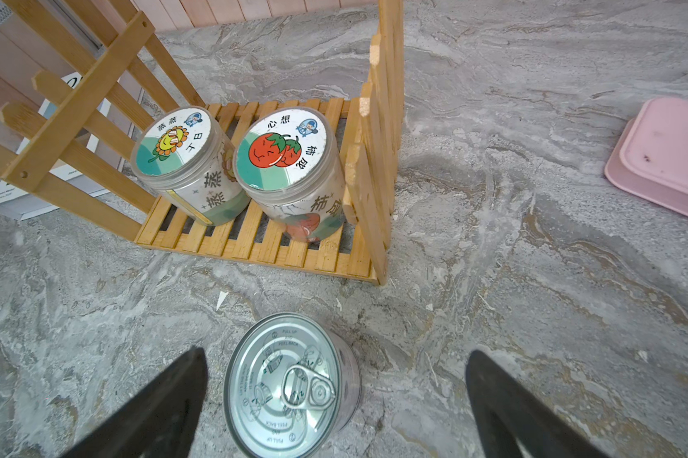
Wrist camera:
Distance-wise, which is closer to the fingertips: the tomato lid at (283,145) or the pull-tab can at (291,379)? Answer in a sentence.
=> The pull-tab can, it's closer.
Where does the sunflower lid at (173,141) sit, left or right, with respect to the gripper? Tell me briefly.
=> Left, as far as I can tell.
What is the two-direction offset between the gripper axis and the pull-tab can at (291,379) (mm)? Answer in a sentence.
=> Move 27 mm left and 76 mm down.
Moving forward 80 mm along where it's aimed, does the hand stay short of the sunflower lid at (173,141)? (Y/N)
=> Y
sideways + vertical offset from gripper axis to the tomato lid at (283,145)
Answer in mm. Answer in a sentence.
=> Move 43 mm left and 30 mm up.
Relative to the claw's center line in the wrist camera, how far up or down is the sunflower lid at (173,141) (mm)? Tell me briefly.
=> Target offset 24 mm up.
